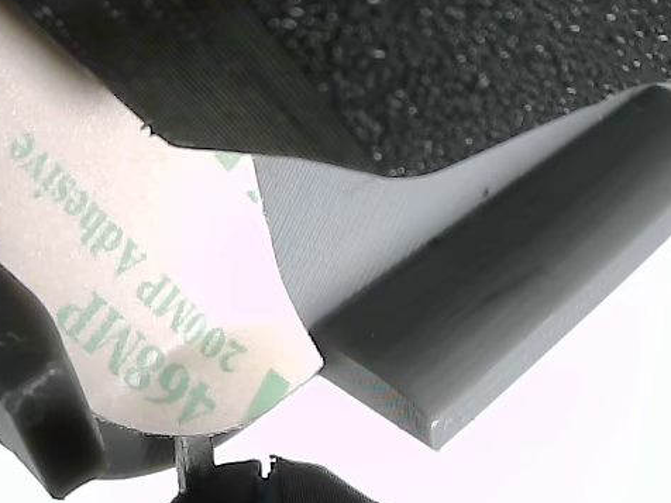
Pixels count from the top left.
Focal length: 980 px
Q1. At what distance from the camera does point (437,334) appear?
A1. 12.4 cm

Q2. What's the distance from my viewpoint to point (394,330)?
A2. 12.4 cm

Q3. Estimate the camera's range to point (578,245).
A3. 13.5 cm

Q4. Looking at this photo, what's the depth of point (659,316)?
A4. 35.5 cm

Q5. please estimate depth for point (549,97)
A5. 6.9 cm

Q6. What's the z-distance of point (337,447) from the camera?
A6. 23.5 cm

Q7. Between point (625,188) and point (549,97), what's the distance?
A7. 8.1 cm

